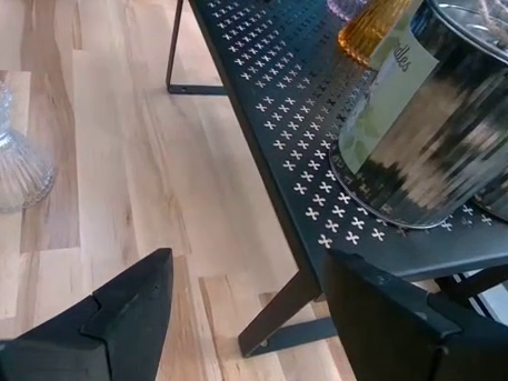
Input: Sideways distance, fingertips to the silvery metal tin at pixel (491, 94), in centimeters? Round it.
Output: 9 cm to the right.
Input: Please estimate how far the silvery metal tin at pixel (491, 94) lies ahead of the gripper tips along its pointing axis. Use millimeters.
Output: Approximately 44 mm.
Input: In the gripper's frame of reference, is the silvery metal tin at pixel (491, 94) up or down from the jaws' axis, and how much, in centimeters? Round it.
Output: 5 cm up.
